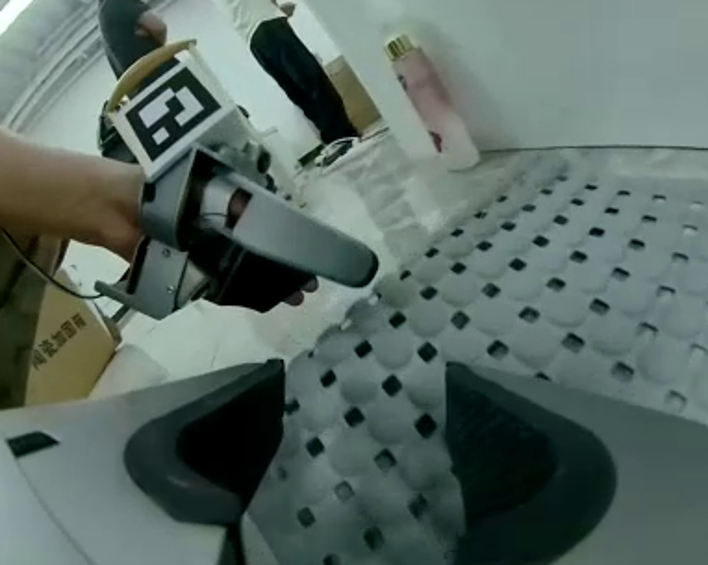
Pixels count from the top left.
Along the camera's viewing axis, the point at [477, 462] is 3.1 in out.
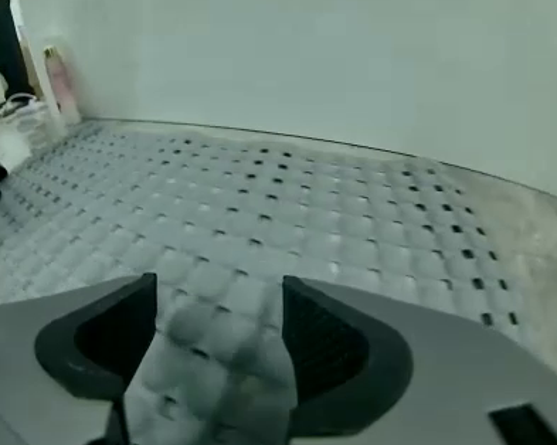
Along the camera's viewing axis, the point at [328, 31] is 7.4 in out.
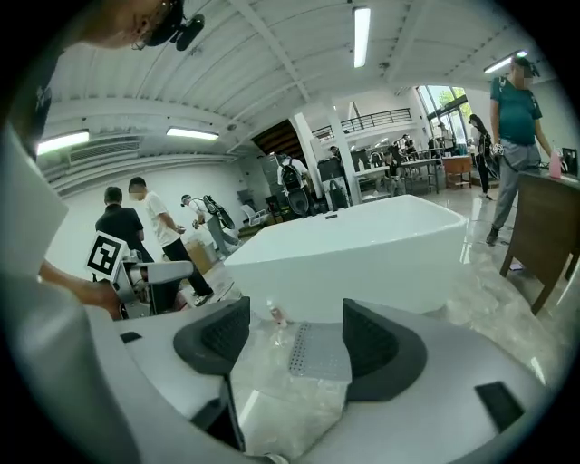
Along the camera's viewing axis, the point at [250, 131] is 122.4 in out.
